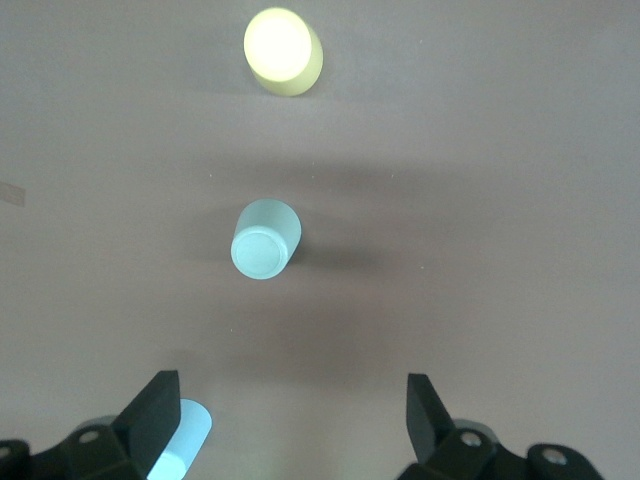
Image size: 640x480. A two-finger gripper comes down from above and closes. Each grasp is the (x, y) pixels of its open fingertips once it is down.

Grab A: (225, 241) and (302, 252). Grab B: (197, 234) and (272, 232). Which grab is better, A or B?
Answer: A

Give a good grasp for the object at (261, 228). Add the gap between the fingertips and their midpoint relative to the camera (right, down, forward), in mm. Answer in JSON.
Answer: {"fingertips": [[230, 223], [300, 255]], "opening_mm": 80, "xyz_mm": [-59, -2, 404]}

